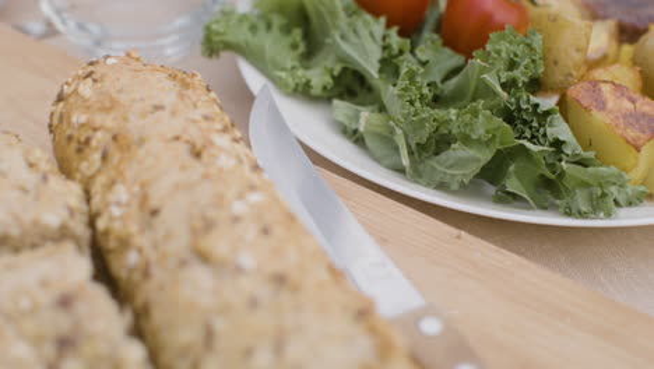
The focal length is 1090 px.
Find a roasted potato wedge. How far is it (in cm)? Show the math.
Location: (561, 45)
Edges: (555, 7), (568, 85)
Apparent size = √((568 - 555)² + (85 - 7)²) = 79 px
Physical size ≈ 3.6 cm
Depth = focal length · physical size / apparent size = 1090 · 3.6 / 79 = 49.7 cm
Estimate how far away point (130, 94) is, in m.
0.39
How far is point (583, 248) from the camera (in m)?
0.44
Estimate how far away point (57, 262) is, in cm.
33.5
